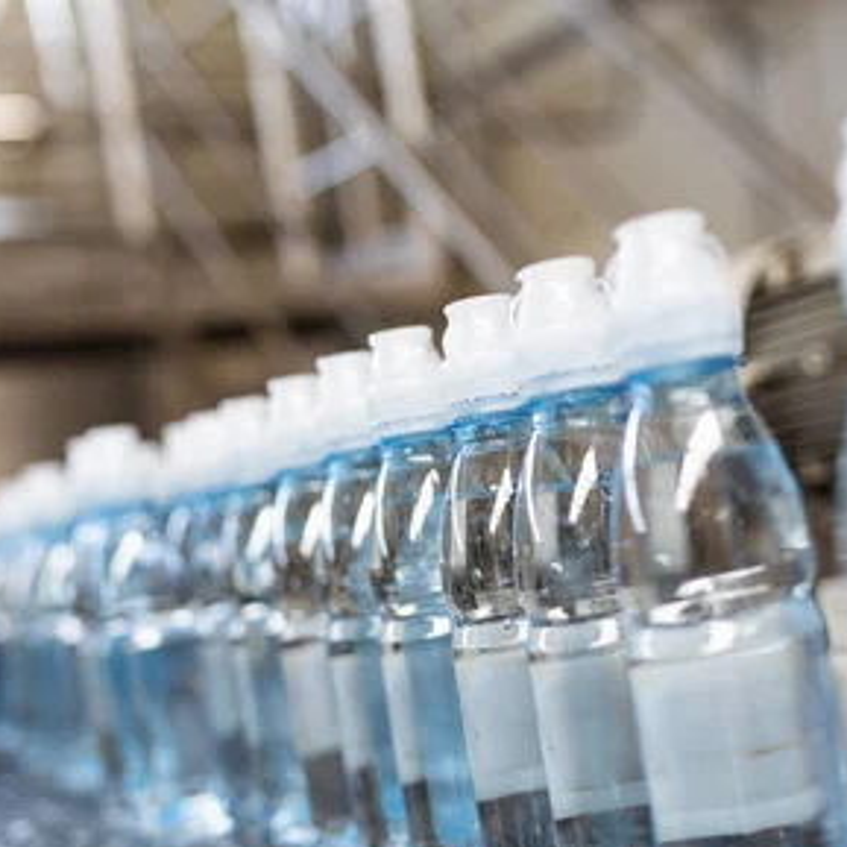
Question: What's the camera depth reading for the bottle neck seen at (687, 385)? (in m) Roughly is fine. Just the number.
Answer: 0.66

Question: How far does the camera sit from the spot at pixel (769, 546)? (in m) Roughly is fine. Just the number.
Answer: 0.66

Question: Is it more than 2 meters from the camera to the spot at pixel (792, 810)?
Answer: No

Question: At what distance from the camera does the spot at pixel (616, 836) appear? (in m) Roughly is fine. Just the number.
Answer: 0.71

Question: Estimate the real-world distance between the bottle neck seen at (687, 385) and the spot at pixel (769, 546). (in m) Roughly is fine. Just the number.
Answer: 0.04

Question: If you measured straight from the spot at pixel (567, 356) to the spot at pixel (616, 836) with a ruler, what would you get? (in m) Roughly is fine. Just the number.
Answer: 0.13

Question: Estimate the distance between the camera and the spot at pixel (567, 356). (in m) Roughly is fine. Just the number.
Answer: 0.70

